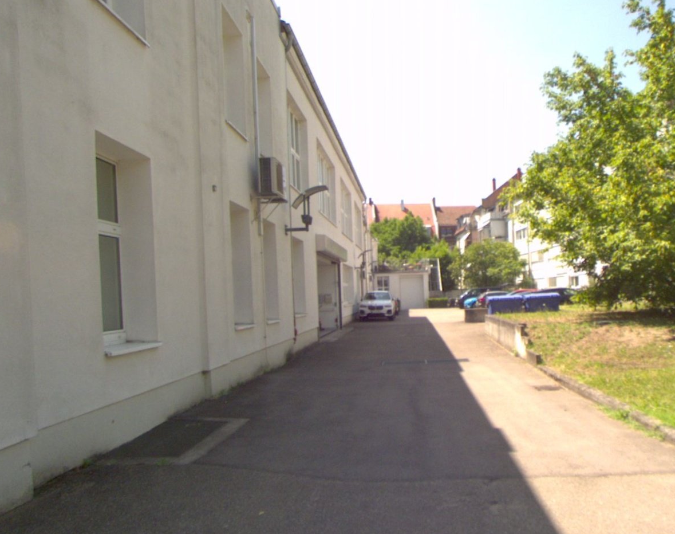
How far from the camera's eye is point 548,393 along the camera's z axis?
8.35 metres

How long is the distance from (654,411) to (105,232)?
722 centimetres

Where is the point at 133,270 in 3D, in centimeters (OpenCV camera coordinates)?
(-239, 6, 675)

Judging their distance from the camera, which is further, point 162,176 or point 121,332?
point 162,176

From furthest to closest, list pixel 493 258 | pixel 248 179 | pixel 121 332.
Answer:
pixel 493 258
pixel 248 179
pixel 121 332

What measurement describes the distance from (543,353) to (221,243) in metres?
6.94

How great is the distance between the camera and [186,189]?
790 centimetres

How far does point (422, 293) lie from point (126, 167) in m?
48.8

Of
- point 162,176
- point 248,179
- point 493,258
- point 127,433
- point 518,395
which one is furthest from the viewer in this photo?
point 493,258

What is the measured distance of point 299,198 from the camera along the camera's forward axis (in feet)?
53.5

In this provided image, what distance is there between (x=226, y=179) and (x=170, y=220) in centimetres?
239

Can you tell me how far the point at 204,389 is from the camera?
8009 mm

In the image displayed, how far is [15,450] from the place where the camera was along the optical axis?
429 cm

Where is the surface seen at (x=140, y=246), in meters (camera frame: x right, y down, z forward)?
(-2.30, -0.22, 6.76)

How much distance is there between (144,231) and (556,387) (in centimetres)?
689

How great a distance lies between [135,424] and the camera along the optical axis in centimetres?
639

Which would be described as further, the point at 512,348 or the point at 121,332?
the point at 512,348

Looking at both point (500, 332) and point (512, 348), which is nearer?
point (512, 348)

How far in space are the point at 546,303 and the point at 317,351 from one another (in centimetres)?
801

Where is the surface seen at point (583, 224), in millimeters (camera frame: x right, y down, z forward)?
(6376, -1077, 12697)

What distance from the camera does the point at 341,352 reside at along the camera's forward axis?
1578 centimetres

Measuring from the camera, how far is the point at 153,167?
7061mm

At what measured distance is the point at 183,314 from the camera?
756cm
